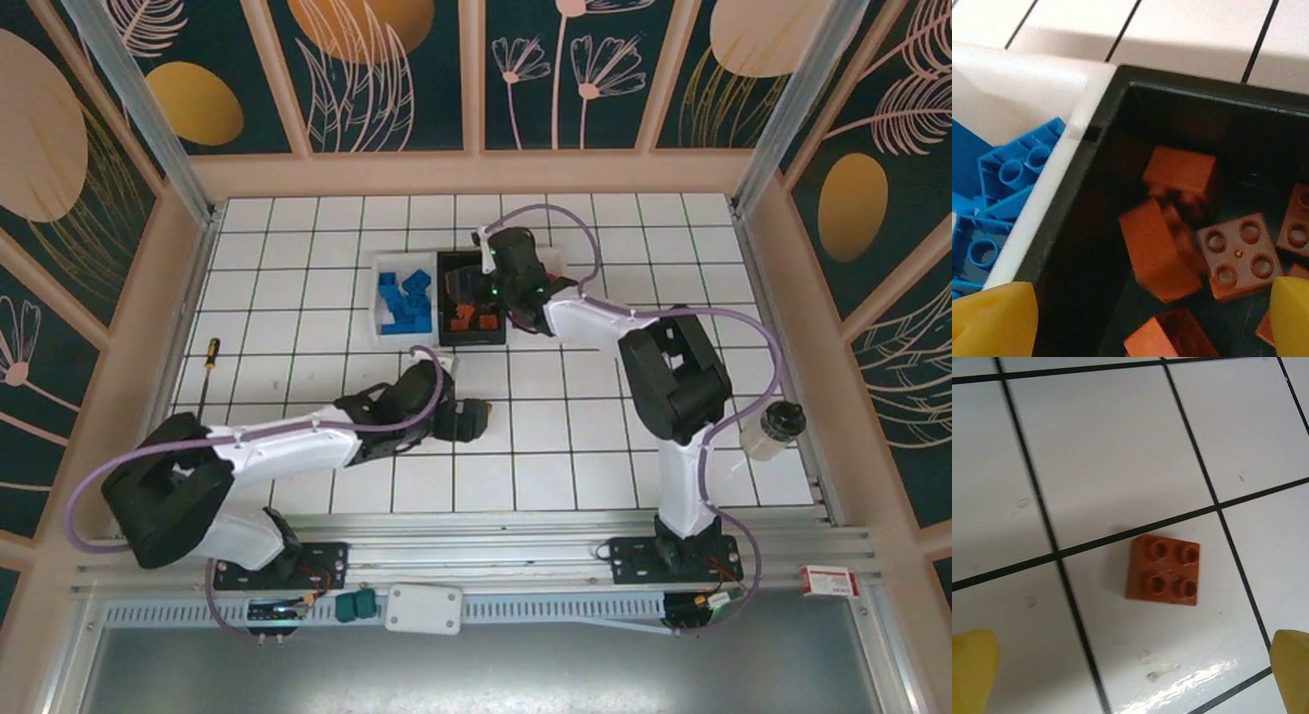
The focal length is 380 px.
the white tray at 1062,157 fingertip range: 75 mm
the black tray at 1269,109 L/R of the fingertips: right
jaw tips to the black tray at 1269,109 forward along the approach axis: 58 mm
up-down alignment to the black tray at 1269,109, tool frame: up 30 mm
